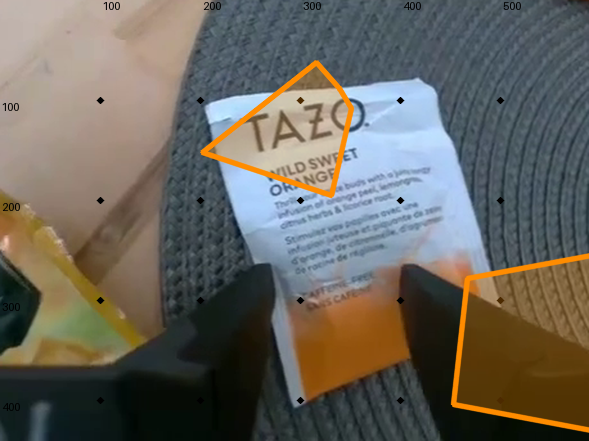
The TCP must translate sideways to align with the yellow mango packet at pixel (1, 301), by 7 centimeters left.
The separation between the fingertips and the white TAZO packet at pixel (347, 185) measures 3 centimeters.
